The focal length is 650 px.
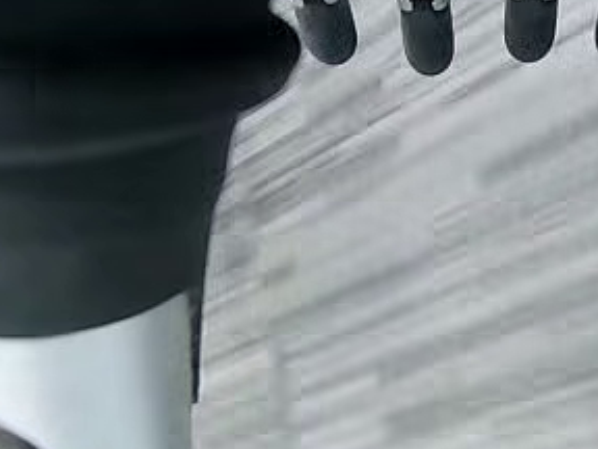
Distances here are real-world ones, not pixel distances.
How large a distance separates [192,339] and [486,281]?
2.202ft

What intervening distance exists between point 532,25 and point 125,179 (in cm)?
14.8

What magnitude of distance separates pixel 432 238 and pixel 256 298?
30.2 centimetres

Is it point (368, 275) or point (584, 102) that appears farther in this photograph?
point (368, 275)

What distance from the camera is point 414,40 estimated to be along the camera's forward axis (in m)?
0.17

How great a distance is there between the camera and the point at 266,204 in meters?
0.99

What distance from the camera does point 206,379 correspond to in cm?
99.6

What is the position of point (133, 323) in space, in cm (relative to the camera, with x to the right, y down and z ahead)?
(-1.5, 0.9, 6.5)

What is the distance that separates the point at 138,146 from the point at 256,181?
96.4 cm

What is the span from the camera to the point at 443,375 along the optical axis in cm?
72.4

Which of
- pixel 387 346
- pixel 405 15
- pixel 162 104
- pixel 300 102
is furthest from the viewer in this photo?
pixel 300 102

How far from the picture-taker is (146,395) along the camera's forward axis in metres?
0.07

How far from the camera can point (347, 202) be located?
88.0cm

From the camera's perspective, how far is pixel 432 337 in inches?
29.26

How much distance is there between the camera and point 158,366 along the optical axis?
7.0cm

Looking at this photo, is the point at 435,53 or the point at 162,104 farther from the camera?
the point at 435,53

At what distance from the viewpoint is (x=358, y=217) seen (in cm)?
85.9

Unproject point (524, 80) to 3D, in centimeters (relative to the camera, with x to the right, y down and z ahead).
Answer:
(26.1, -16.7, 72.6)

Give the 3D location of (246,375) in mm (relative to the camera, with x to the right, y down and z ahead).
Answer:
(-68, 207, 943)

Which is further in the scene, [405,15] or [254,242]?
[254,242]

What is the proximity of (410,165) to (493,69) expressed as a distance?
0.16 metres

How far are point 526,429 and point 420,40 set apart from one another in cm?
57.2

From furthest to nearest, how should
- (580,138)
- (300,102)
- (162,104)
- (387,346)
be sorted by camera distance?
(300,102) > (387,346) > (580,138) > (162,104)
